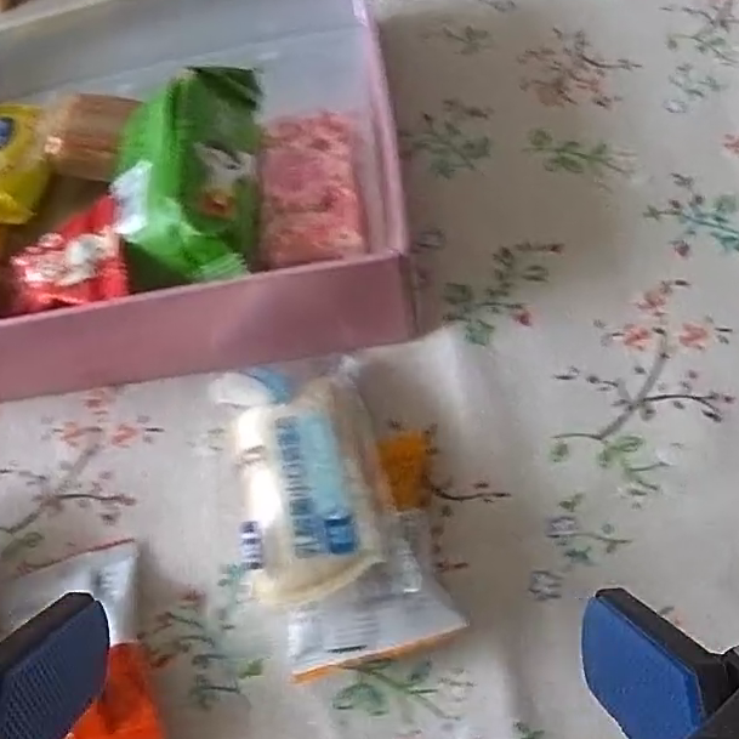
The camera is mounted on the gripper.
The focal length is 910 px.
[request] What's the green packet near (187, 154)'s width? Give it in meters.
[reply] approximately 0.051 metres
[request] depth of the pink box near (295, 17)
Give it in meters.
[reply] approximately 0.402 metres
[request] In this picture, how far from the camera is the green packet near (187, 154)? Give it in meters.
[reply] approximately 0.303 metres
